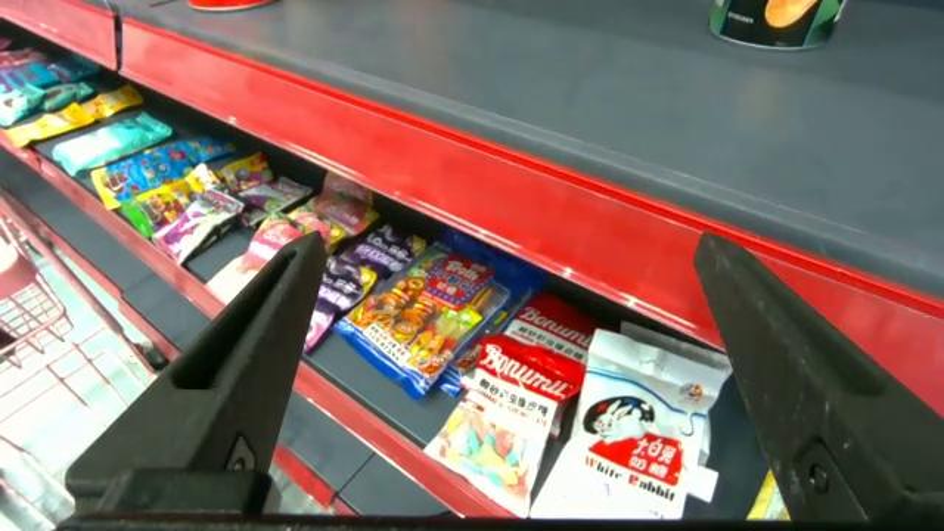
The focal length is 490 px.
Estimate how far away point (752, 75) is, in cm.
24.6
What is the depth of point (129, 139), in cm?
100.9
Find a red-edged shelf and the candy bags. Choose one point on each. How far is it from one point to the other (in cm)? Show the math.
Red-edged shelf: pixel (443, 140), depth ~ 21.4 cm
Candy bags: pixel (421, 303), depth ~ 65.4 cm
Difference across the image ~ 11.8 cm
Depth difference = 65.4 - 21.4 = 44.0 cm
Straight-line distance = sqrt(difference across the image**2 + depth difference**2) = sqrt(11.8**2 + 44.0**2) = 45.6 cm
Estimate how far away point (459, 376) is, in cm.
59.4
